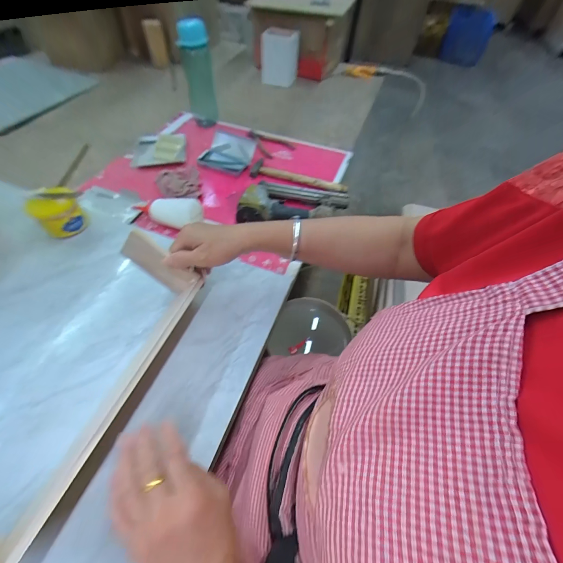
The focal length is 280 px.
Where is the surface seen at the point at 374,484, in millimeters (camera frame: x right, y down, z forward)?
(53, 116, 161)

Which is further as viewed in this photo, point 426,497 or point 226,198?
point 226,198

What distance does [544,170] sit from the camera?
224mm

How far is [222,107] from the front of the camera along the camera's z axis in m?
1.012

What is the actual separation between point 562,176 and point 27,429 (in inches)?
23.91

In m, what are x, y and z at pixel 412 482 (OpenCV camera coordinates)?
(0.071, 0.109, 0.152)

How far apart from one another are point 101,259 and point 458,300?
56.5 centimetres

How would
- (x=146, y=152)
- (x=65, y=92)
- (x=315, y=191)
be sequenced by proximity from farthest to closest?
(x=65, y=92)
(x=146, y=152)
(x=315, y=191)

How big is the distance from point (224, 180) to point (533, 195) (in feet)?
2.030

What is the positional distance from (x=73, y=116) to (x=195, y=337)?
0.890 meters

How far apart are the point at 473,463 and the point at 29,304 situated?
606 millimetres

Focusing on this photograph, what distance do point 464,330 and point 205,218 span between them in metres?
0.532

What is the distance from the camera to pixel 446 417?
162 mm

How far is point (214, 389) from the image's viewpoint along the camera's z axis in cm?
39.4

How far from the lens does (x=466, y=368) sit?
0.542ft

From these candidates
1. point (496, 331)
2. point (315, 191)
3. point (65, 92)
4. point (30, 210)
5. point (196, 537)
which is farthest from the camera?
point (65, 92)

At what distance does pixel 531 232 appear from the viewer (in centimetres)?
20.3

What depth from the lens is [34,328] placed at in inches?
17.17

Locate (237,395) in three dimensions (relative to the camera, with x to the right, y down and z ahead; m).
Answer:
(-0.062, 0.160, 0.395)

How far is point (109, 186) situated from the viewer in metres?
0.680

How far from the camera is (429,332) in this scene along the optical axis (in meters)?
0.203

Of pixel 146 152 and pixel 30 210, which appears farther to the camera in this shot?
pixel 146 152

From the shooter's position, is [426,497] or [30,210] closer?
[426,497]
